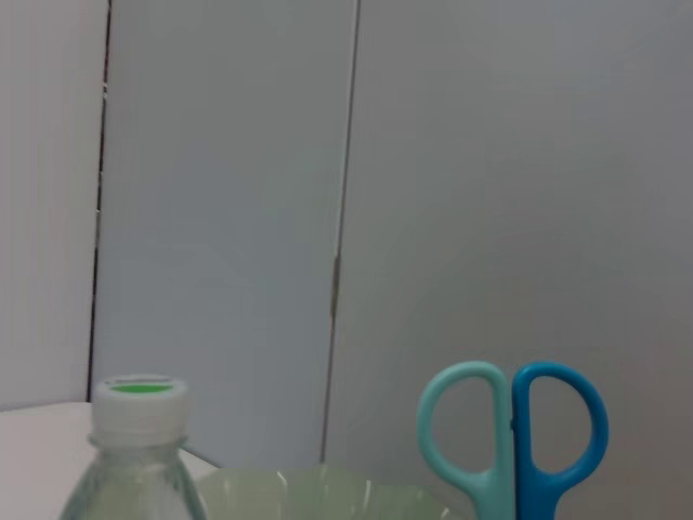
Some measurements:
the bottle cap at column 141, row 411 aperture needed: 1.2in.
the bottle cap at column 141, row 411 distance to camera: 8.6in.
